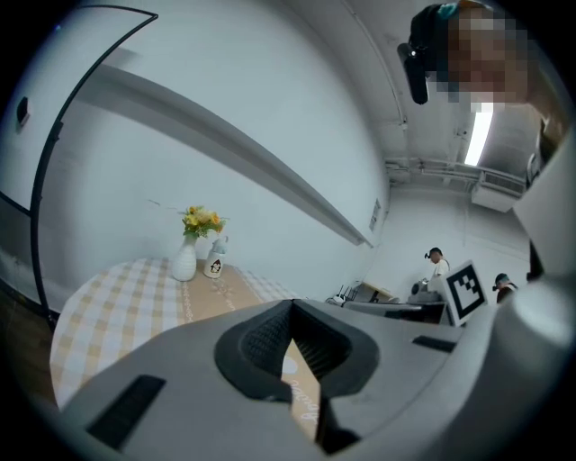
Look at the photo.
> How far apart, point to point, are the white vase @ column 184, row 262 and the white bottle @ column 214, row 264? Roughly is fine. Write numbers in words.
Six inches.
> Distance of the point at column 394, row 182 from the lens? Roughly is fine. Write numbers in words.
Ninety-five inches.
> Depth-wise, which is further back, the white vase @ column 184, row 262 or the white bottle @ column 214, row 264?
The white bottle.
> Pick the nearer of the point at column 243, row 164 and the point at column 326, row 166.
The point at column 243, row 164.
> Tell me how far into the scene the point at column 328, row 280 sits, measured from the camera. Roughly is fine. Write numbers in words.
Sixty-seven inches.
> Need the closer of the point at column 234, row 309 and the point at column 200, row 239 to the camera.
The point at column 234, row 309.
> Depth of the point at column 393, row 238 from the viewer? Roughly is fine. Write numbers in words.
Eighty-seven inches.
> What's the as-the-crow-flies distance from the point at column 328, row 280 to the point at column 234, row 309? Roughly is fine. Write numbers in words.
Fifty-nine inches.
